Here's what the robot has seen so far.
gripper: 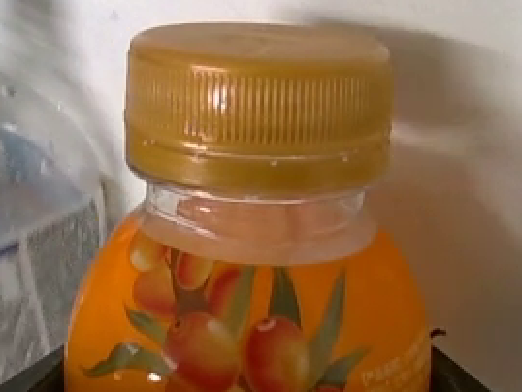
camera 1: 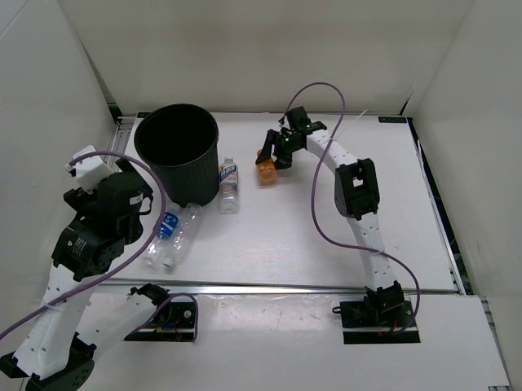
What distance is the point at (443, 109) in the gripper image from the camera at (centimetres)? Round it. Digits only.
13
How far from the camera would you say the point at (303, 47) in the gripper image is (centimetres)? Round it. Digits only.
11
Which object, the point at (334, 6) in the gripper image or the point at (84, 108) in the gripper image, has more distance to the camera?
point at (84, 108) in the gripper image
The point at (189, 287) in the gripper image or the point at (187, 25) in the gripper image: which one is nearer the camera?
point at (189, 287) in the gripper image
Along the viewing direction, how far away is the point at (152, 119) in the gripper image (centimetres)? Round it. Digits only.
11
